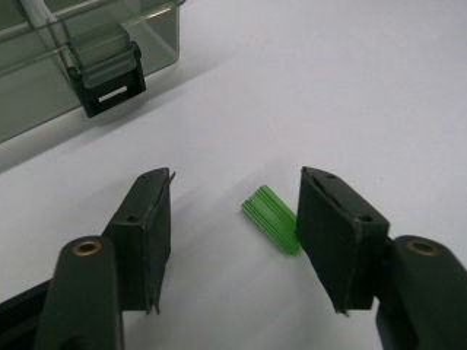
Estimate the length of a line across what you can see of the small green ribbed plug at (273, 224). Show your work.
True size ≈ 1.2 cm
Edge pixels: (265, 233), (289, 209)
Apparent size = √((289 − 265)² + (233 − 209)²) = 34 px
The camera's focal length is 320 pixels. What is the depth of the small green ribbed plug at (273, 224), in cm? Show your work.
Depth = focal length × true size ÷ apparent size = 320 × 1.2 ÷ 34 = 11.3 cm
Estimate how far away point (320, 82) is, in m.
0.15
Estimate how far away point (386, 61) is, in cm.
15.9
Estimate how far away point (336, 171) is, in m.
0.13
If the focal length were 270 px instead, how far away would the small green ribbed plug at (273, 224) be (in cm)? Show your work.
Depth = focal length × true size ÷ apparent size = 270 × 1.2 ÷ 34 = 9.5 cm
